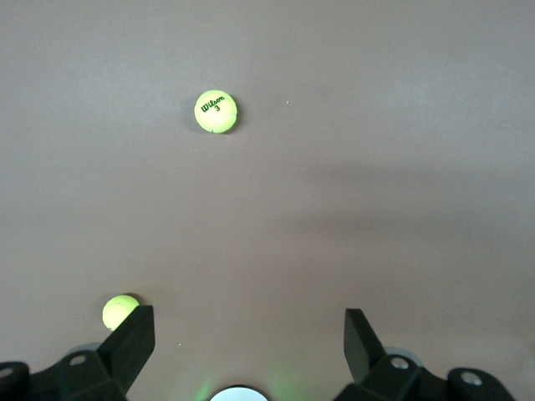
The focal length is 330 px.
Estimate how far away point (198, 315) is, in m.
0.657
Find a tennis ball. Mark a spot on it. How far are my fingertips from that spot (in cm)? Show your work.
Where the fingertips would meet: at (249, 326), depth ≈ 16.4 cm
Tennis ball: at (216, 110), depth ≈ 50.8 cm
Ahead = object depth - fingertip depth = 50.8 - 16.4 = 34.4 cm
Right of the fingertips ≈ -7.5 cm
Down from the fingertips ≈ -20.9 cm
Total distance = √(ahead² + right² + down²) = √(34.4² + (-7.5)² + (-20.9)²) = 40.9 cm
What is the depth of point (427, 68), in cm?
56.1
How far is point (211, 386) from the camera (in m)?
0.697
